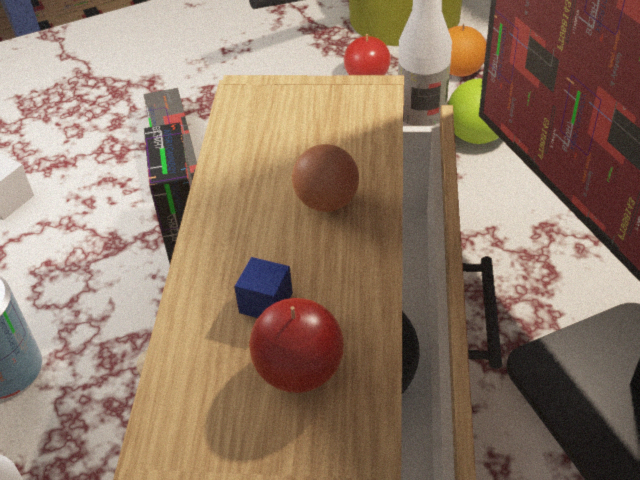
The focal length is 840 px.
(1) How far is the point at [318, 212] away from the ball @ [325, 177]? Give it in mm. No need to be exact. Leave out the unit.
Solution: 49
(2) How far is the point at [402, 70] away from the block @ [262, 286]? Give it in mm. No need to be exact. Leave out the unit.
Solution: 438
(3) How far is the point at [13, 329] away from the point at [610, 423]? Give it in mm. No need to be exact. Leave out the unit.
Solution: 545
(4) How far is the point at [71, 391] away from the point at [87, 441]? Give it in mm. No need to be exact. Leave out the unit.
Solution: 61
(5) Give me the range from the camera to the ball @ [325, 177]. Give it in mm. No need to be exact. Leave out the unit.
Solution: 678
